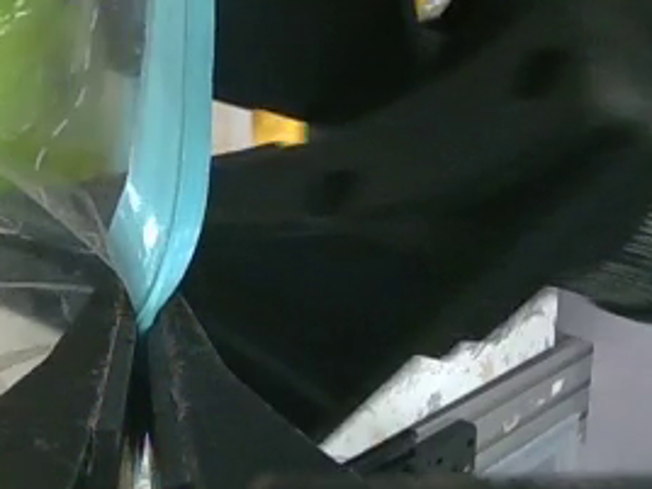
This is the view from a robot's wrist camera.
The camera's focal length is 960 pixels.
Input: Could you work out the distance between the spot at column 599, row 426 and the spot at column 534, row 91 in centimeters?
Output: 81 cm
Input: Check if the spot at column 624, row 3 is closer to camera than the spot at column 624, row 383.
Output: yes
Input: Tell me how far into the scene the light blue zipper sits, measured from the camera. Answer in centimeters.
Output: 13 cm
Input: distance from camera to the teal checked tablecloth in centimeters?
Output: not visible
